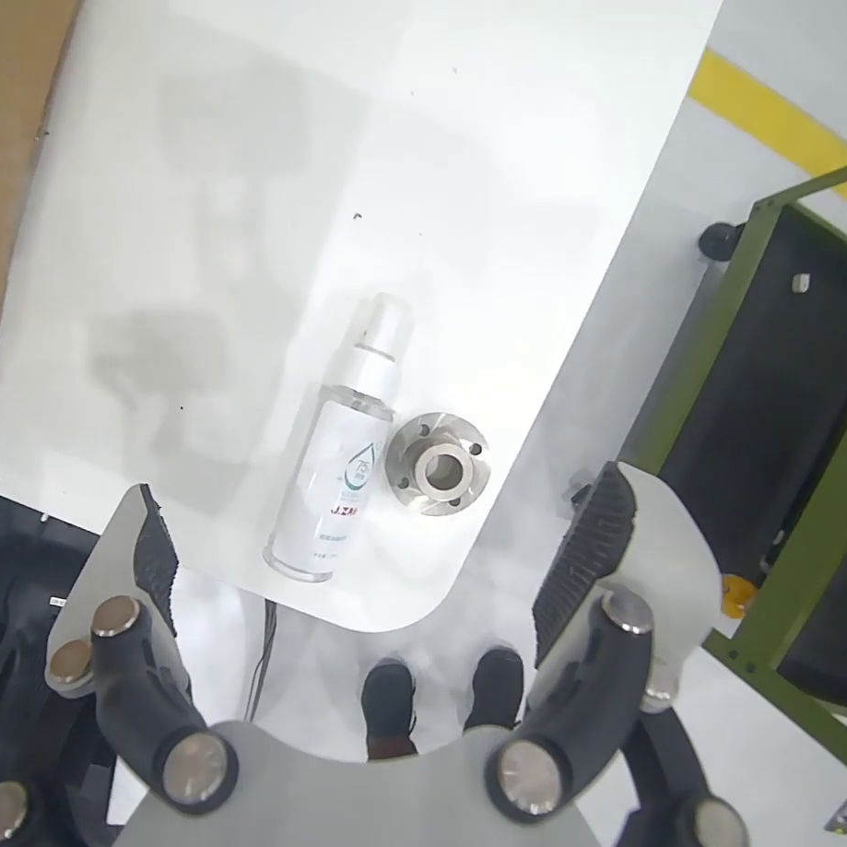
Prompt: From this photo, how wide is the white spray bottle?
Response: The white spray bottle is approximately 41 millimeters in width.

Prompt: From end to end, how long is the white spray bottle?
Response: The longest side of the white spray bottle is approximately 156 millimeters.

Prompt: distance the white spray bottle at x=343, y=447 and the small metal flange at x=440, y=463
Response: The distance of the white spray bottle from the small metal flange is about 52 millimeters.

